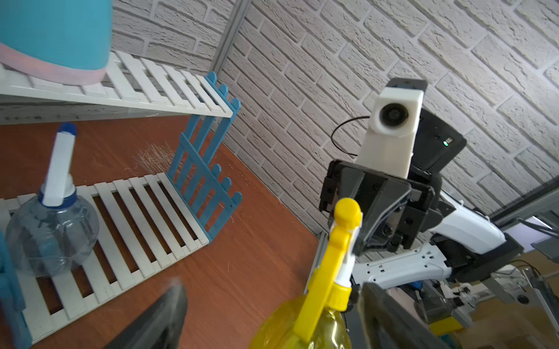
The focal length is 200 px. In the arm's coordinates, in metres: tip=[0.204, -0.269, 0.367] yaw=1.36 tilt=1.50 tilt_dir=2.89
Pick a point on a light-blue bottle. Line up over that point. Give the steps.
Light-blue bottle: pixel (55, 34)
Spot straight below the gripper: below the image
Error right in the image ≈ -0.206 m
Error up in the image ≈ 0.138 m
Image right, in the arm's axes = (cos(yaw), sin(yaw)) = (cos(1.36), sin(1.36)) = (0.209, 0.978)
Image up, in the arm's axes = (-sin(yaw), cos(yaw)) = (-0.978, 0.209)
Move = error right * image right + error up * image up = -0.206 * (0.209, 0.978) + 0.138 * (-0.978, 0.209) = (-0.178, -0.173) m
New position = tip + move = (0.204, -0.269) + (-0.178, -0.173) = (0.026, -0.442) m
Distance to move = sqrt((-0.178)^2 + (-0.173)^2) = 0.248 m
Lined up already (within 0.02 m)? 0.248 >= 0.02, so no
